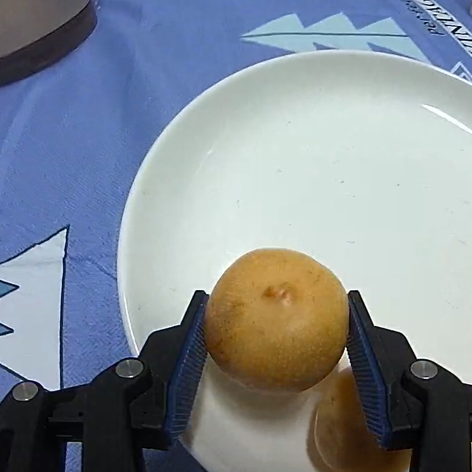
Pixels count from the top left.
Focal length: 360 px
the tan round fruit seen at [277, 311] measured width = 0.041 m.
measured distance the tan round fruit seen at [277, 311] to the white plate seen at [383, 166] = 0.134 m.
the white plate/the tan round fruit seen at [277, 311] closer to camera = The tan round fruit.
